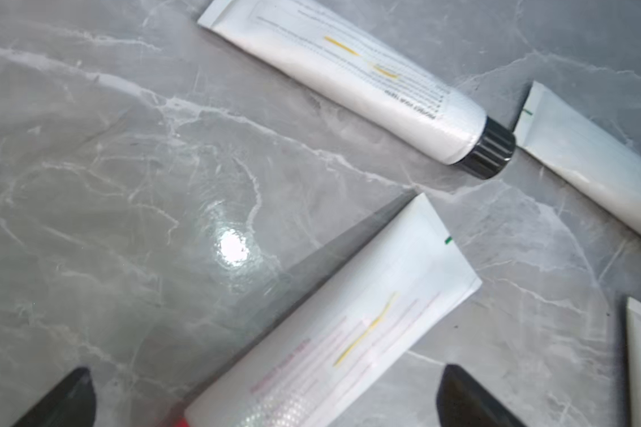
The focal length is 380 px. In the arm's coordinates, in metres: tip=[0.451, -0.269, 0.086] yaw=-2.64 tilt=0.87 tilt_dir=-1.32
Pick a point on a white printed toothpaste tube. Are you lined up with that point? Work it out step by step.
White printed toothpaste tube: pixel (260, 414)
Spot straight below the gripper: (235, 369)
Gap right in the picture ≈ 0.007 m
Gap up in the picture ≈ -0.012 m
Picture right, in the arm's axes = (cos(yaw), sin(yaw)) = (cos(-2.64), sin(-2.64)) = (-0.877, -0.481)
Picture up, in the arm's axes = (-sin(yaw), cos(yaw)) = (0.481, -0.877)
Move = gap right * picture right + gap up * picture up = 0.007 * (-0.877, -0.481) + (-0.012) * (0.481, -0.877) = (-0.012, 0.007) m
Goal = tip + move = (0.451, -0.269) + (-0.012, 0.007) = (0.439, -0.262) m
Distance to move = sqrt((-0.012)^2 + 0.007^2) = 0.014 m
Lined up (within 0.02 m)? 0.014 < 0.02, so yes
